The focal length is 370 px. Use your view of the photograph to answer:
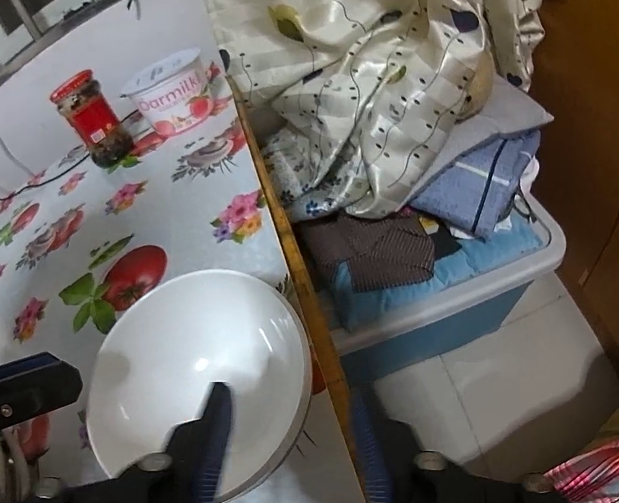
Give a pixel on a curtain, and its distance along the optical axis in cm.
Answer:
[378,42], 44.5 cm

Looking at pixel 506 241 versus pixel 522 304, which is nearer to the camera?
pixel 506 241

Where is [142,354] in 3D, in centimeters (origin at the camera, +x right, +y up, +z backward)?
(-8.4, -5.0, -16.5)

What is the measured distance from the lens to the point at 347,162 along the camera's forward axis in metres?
0.53

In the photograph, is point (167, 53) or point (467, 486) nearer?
point (467, 486)

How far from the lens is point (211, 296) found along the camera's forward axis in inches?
6.68

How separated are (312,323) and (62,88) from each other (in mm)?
418

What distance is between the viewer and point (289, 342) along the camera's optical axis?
143mm

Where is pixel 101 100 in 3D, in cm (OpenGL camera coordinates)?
(-25.9, 20.3, -38.6)

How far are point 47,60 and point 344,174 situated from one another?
0.60 metres

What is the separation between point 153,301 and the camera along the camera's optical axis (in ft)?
0.56

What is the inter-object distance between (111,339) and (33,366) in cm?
4.4

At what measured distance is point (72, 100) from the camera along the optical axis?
1.161 ft

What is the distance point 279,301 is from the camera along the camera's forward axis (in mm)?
149

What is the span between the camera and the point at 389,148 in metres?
0.46

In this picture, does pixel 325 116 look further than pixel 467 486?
Yes

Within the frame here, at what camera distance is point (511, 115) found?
1.857 ft

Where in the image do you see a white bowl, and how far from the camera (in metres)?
(206, 369), 0.171 metres

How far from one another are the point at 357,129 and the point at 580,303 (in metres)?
0.79
